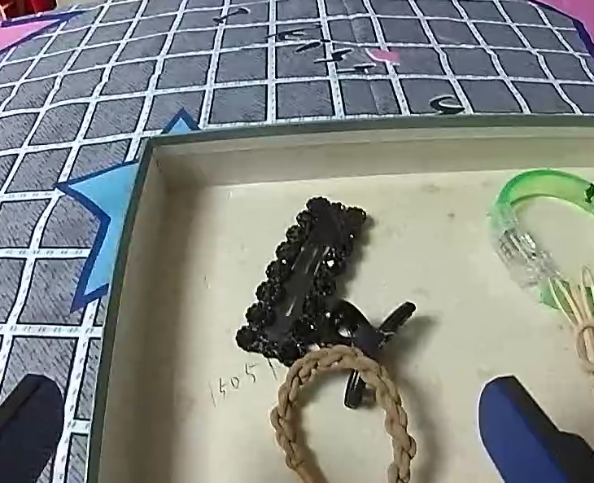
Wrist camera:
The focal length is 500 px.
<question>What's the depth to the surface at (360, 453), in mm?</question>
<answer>Maybe 165 millimetres.</answer>
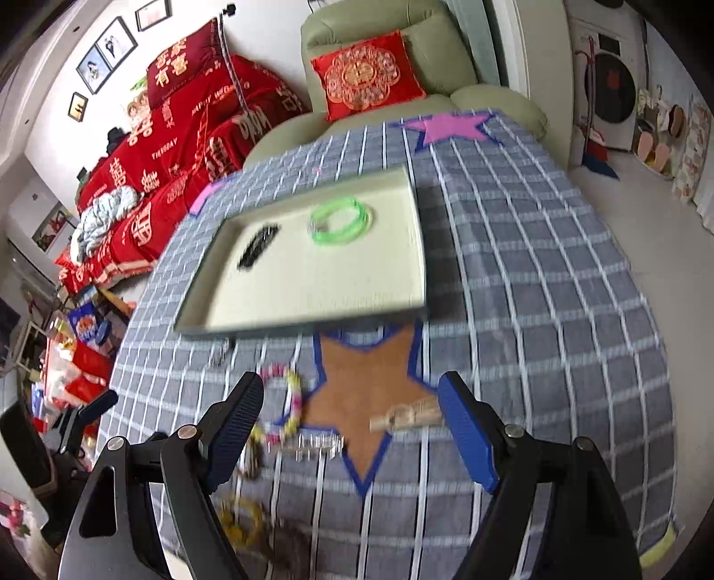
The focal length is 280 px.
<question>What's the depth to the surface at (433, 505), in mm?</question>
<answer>Maybe 150 millimetres.</answer>
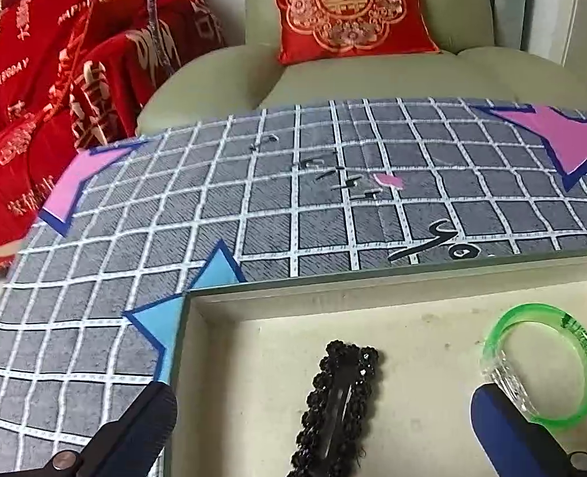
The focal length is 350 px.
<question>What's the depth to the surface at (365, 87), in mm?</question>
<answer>Maybe 676 millimetres.</answer>
